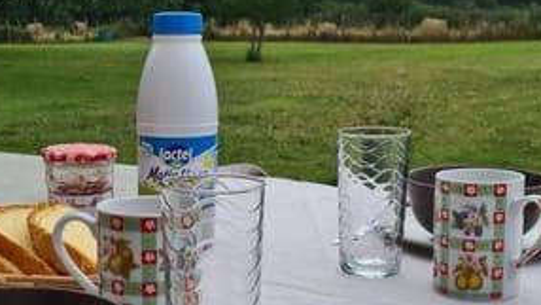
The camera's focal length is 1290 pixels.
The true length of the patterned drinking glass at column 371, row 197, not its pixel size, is 0.128 m.
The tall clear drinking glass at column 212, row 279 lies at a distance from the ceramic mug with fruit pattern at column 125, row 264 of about 0.094 m.
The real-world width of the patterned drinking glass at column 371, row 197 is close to 0.056 m.
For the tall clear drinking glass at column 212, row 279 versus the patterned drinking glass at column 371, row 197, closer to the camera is the tall clear drinking glass.
